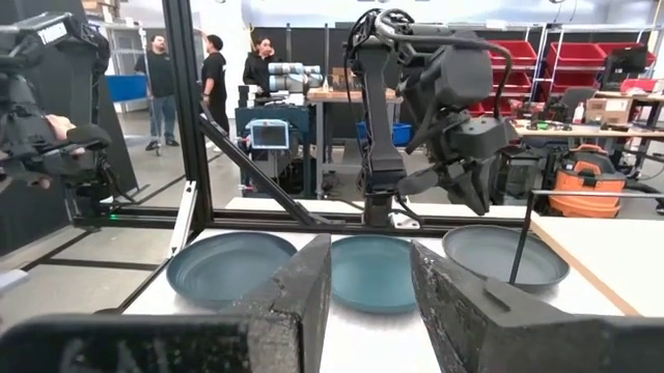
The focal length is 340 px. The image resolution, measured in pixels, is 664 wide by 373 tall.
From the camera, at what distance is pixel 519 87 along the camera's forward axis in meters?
3.831

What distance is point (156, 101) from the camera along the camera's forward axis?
3.872m

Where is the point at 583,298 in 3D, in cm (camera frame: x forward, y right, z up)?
(47.4, 35.8, -15.9)

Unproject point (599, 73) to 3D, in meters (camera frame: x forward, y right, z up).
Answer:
(3.703, 2.966, 1.286)

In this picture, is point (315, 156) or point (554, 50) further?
point (554, 50)

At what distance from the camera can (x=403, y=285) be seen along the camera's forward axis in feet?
1.638

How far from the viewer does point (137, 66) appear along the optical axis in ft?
12.587

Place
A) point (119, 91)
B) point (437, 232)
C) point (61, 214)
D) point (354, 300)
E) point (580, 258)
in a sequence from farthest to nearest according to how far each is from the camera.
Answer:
point (119, 91), point (61, 214), point (437, 232), point (354, 300), point (580, 258)

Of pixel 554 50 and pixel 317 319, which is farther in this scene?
pixel 554 50

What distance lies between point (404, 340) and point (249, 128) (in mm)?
2409

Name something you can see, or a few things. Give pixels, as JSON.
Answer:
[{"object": "table", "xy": [348, 96]}]

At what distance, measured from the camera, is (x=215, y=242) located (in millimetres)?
576

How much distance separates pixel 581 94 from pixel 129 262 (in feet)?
12.878

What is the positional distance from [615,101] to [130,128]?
4968 mm

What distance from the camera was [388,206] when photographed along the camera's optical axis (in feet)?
2.154

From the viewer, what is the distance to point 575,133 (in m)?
2.653

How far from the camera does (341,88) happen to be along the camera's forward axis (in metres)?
2.897

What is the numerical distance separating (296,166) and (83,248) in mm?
1653
